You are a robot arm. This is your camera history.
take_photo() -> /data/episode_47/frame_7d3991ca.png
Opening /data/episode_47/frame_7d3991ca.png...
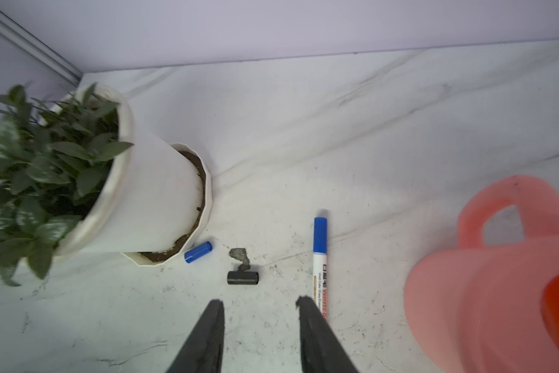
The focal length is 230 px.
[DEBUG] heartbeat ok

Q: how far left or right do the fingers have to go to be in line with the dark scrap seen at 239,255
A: 2.0 centimetres left
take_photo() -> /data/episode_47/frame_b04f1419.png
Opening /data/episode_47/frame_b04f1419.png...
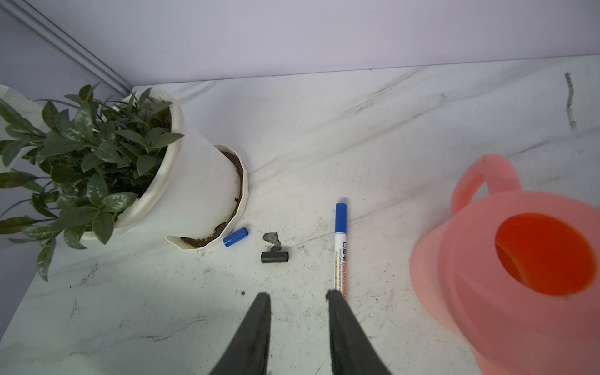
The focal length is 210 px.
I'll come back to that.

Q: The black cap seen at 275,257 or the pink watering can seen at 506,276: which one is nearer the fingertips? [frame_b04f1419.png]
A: the pink watering can
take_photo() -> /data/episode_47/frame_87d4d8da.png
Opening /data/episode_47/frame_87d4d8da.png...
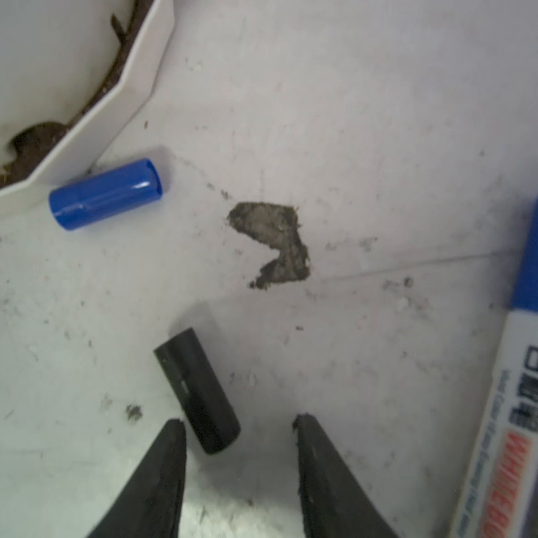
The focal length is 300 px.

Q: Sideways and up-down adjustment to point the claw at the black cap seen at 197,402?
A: 1.1 centimetres left; 0.9 centimetres up
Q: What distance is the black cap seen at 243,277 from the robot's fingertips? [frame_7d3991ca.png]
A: 16.6 centimetres
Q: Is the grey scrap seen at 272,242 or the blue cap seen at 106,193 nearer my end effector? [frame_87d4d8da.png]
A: the grey scrap
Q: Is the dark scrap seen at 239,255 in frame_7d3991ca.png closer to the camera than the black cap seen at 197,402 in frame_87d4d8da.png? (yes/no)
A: no
